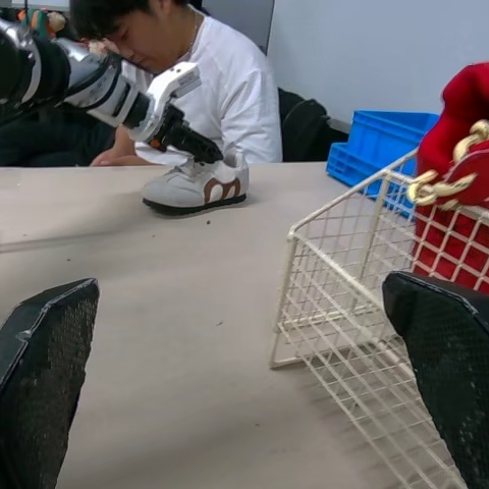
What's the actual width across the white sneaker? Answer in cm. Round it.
about 7 centimetres
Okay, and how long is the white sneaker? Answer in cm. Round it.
about 14 centimetres
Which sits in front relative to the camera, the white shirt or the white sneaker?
the white sneaker
